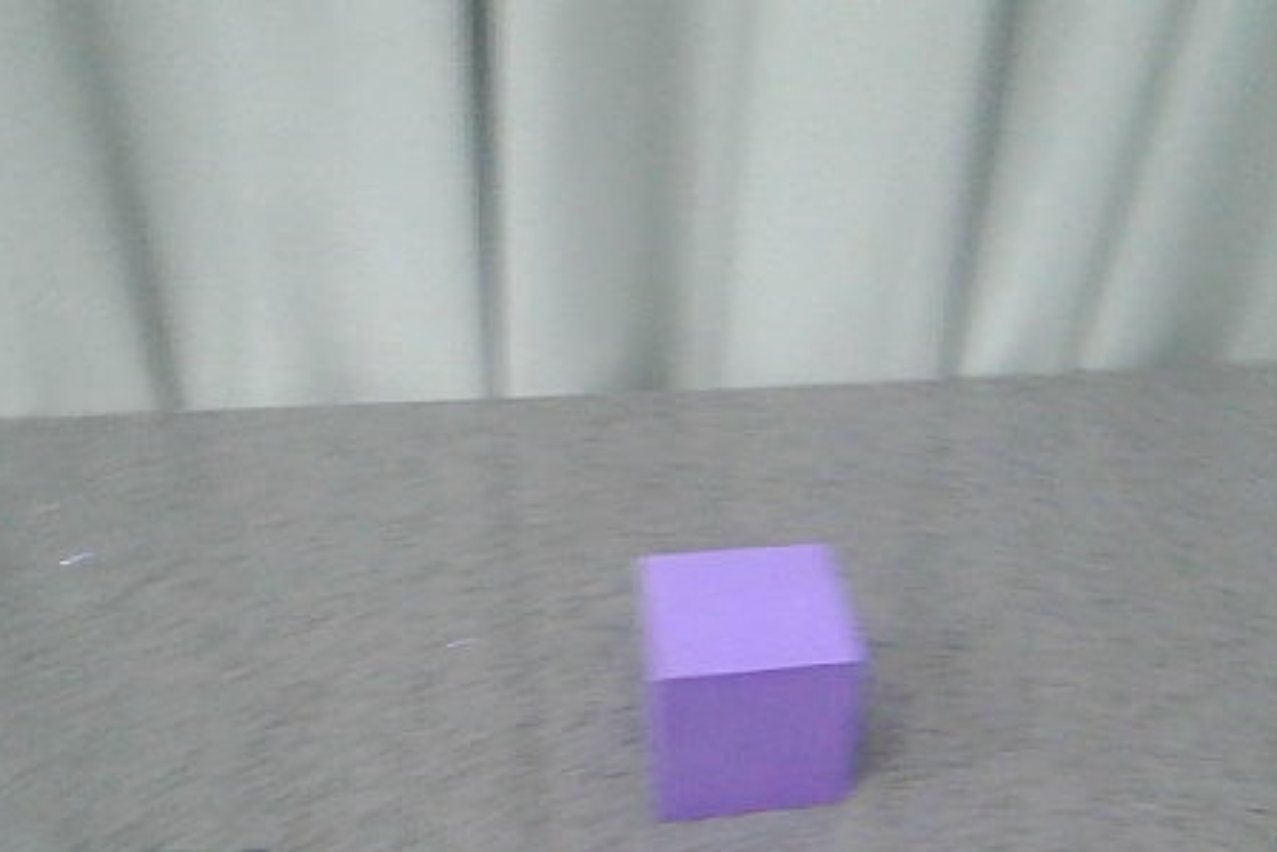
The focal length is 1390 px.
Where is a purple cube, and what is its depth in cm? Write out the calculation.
Position in the image: (756, 656)
Opposite edges: (746, 548), (767, 806)
Size in the image = √((767 - 746)² + (806 - 548)²) = 259 px
True size ≈ 8.2 cm
Depth = focal length × true size / size in the image = 1390 × 8.2 / 259 = 44.0 cm
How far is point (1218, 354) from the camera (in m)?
0.692
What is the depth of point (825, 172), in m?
0.586
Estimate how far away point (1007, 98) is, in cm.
59.7
